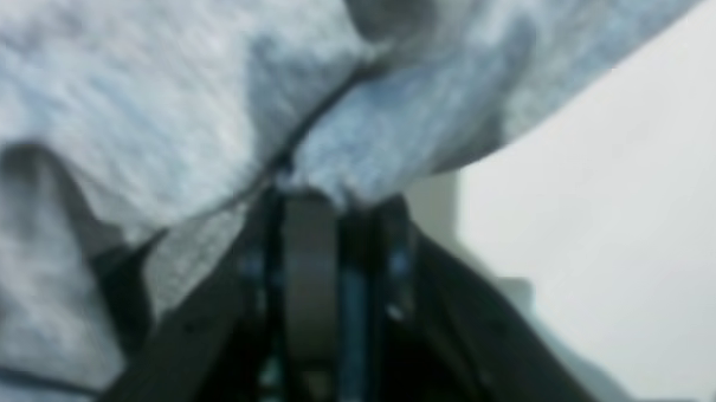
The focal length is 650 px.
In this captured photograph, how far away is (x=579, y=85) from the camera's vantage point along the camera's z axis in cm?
12.4

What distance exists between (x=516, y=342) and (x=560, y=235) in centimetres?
6.3

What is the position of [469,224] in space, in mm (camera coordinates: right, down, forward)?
(23, 5, 134)

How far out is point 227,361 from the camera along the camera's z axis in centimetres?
7.7

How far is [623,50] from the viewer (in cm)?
12.1

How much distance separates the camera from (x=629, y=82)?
0.412ft

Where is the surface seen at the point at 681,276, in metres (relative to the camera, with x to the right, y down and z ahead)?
(0.072, 0.017, 0.140)

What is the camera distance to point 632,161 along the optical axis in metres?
0.132

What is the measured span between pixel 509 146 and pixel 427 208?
2.0 cm

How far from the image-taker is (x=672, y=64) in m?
0.125

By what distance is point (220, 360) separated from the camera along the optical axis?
0.250 feet

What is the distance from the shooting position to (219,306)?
0.280 feet

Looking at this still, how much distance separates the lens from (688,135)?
0.428ft

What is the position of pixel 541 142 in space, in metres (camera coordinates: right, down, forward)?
(0.036, -0.011, 0.129)
